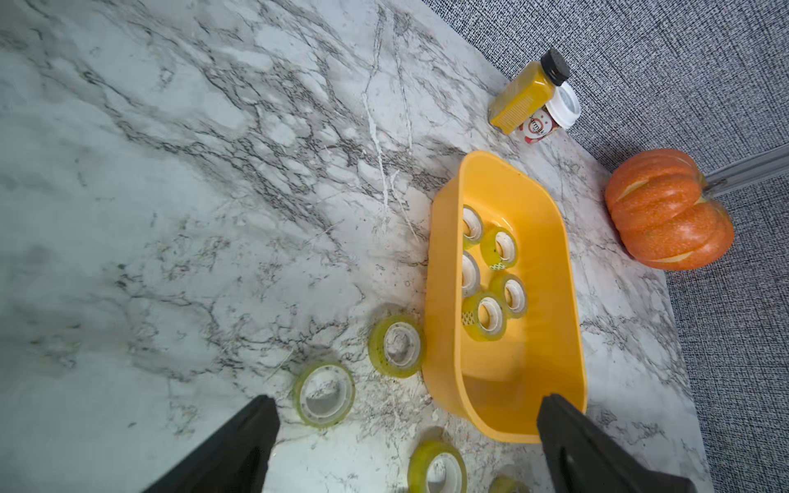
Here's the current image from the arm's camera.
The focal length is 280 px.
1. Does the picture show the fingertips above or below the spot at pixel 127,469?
In the picture, the fingertips are above the spot at pixel 127,469.
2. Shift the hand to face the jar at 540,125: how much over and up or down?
About 20.6 centimeters to the right and 5.8 centimeters up.
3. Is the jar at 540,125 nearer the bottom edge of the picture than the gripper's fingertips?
No.
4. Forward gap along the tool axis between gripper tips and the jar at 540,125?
Close to 38.6 centimeters.
